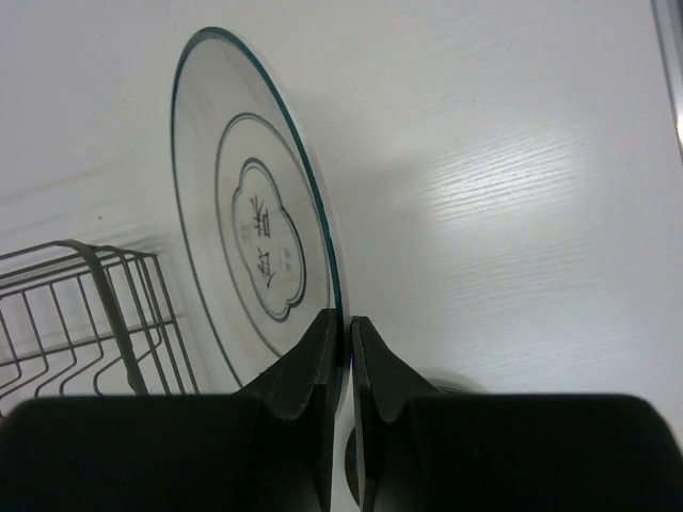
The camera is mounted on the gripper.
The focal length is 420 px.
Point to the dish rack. column 75, row 309
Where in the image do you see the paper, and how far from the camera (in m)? I can't spot any paper.
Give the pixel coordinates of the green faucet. I don't see a green faucet.
